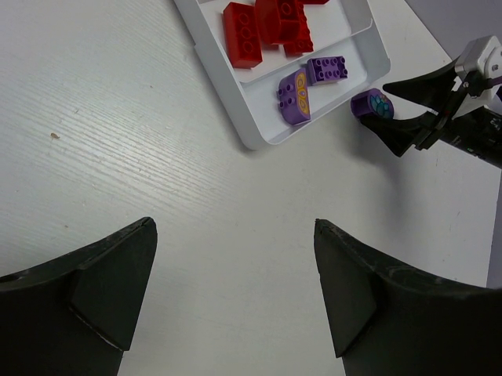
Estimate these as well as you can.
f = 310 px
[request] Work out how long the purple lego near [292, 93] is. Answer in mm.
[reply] ~60 mm.
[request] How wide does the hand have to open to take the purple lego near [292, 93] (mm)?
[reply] ~36 mm.
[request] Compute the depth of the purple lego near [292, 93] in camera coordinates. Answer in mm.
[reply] ~369 mm.
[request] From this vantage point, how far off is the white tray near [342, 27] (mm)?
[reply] ~454 mm.
